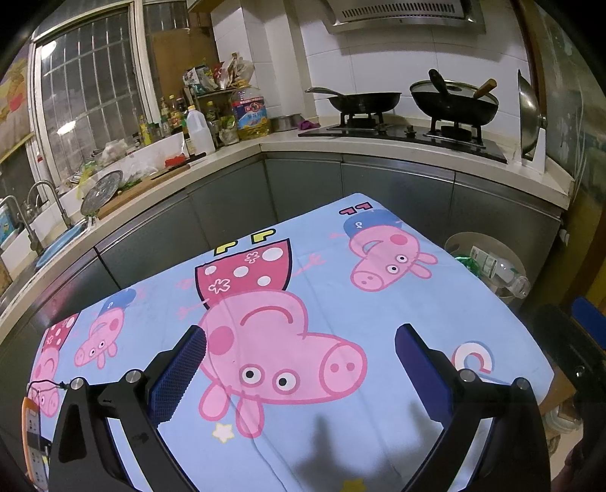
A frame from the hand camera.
Looking at pixel (330, 371) and pixel (350, 271), what sits nearer the lens is pixel (330, 371).
From pixel (301, 153) to pixel (124, 161) it is 924 mm.
The camera sees pixel (124, 161) at a depth of 869 mm.
For pixel (425, 263) versus pixel (269, 147), closer to the camera is pixel (425, 263).
Along the camera's viewing axis, pixel (301, 153) is 819 mm out.
